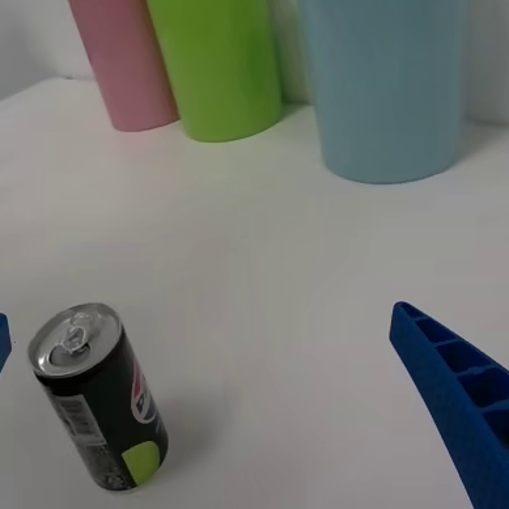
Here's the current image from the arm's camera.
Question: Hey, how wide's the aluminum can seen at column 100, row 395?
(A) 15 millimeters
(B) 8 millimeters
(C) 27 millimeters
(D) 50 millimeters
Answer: D

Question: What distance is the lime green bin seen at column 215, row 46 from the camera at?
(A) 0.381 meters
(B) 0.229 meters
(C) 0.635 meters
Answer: C

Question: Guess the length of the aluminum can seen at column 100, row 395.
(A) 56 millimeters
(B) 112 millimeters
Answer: B

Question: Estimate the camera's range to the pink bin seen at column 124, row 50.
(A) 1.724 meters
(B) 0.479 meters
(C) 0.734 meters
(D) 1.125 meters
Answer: C

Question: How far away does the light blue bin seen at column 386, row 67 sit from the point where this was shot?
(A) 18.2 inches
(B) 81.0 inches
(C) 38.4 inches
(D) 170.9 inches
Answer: A

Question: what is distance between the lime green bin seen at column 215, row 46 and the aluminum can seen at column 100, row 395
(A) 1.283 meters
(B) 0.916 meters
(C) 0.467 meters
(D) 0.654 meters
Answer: C

